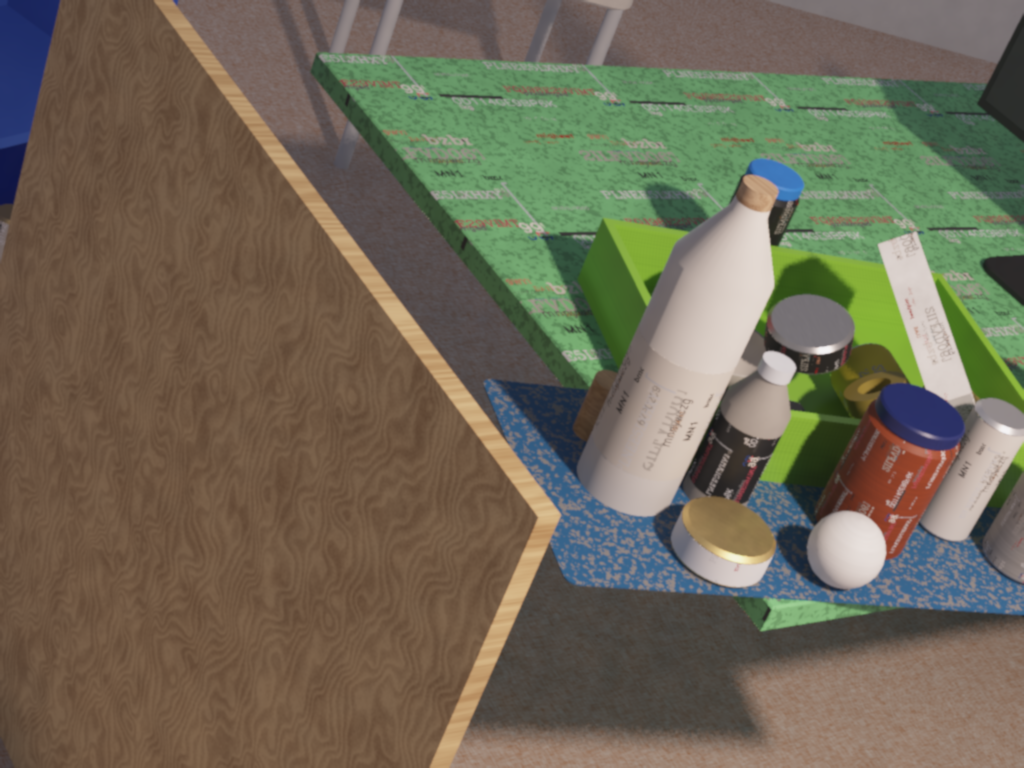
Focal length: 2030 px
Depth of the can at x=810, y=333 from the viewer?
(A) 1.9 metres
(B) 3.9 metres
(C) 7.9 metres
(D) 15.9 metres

(A) 1.9 metres

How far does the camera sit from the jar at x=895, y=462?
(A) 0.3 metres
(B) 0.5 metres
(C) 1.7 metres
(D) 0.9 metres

(C) 1.7 metres

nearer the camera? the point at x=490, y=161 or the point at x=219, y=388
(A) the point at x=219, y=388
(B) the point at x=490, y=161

(A) the point at x=219, y=388

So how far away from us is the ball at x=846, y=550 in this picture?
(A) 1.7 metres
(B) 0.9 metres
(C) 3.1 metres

(A) 1.7 metres

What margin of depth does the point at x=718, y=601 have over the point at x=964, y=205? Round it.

0.5 metres.

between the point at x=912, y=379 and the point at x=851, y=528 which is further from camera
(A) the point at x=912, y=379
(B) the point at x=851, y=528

(A) the point at x=912, y=379

